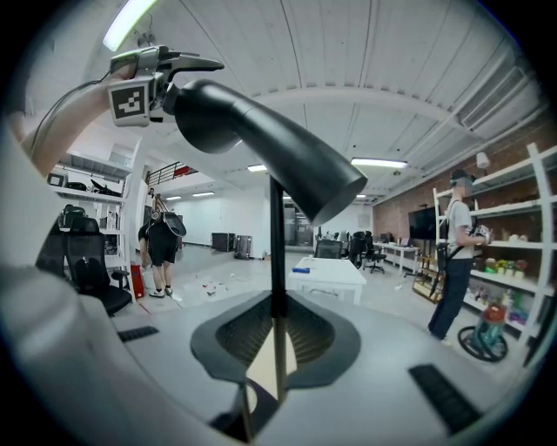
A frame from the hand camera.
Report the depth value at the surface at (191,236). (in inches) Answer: 193.7 in.
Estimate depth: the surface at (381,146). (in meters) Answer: 2.038 m, roughly.
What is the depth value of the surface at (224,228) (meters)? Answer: 4.709 m, roughly.
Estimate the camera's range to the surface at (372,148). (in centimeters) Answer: It's about 217.6 cm away.
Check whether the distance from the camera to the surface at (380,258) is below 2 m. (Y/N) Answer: N
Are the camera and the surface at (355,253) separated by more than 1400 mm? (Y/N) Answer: Y
